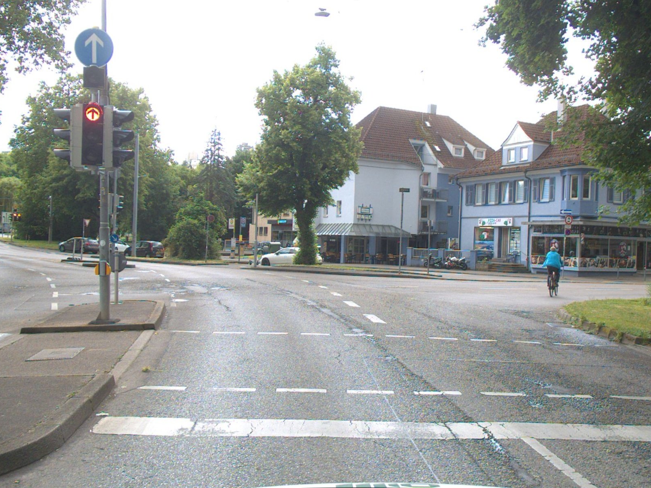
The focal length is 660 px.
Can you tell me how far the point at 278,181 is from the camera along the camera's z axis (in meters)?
38.6

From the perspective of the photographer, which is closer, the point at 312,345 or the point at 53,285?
the point at 312,345

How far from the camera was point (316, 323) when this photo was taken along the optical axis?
39.9 feet

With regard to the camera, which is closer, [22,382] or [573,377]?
[22,382]

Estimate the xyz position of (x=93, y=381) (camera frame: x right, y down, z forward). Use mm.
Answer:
(-2199, 1245, 6338)

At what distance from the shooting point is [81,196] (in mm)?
68953

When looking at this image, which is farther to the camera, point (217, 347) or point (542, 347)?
point (542, 347)

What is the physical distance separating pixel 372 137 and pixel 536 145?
16450mm

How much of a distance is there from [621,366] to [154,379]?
19.7 feet

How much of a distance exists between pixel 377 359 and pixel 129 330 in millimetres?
4295

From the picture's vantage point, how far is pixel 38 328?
10642 millimetres

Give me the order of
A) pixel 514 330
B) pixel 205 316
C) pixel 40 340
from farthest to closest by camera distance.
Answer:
pixel 205 316
pixel 514 330
pixel 40 340

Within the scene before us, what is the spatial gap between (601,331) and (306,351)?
6.29 metres

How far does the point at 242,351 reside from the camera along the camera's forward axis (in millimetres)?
8931

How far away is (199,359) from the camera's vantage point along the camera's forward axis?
27.5 feet

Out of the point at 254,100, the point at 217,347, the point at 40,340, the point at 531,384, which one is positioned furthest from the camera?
the point at 254,100

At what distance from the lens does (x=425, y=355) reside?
891cm

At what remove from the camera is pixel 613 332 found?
1172 cm

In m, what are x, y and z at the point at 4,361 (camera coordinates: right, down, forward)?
(-3.90, 1.36, 8.17)

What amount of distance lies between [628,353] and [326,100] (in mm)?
27892

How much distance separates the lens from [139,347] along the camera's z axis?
8.84m

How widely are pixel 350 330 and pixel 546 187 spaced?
3880 cm

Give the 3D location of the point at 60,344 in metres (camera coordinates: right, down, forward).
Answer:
(-3.70, 1.34, 9.36)
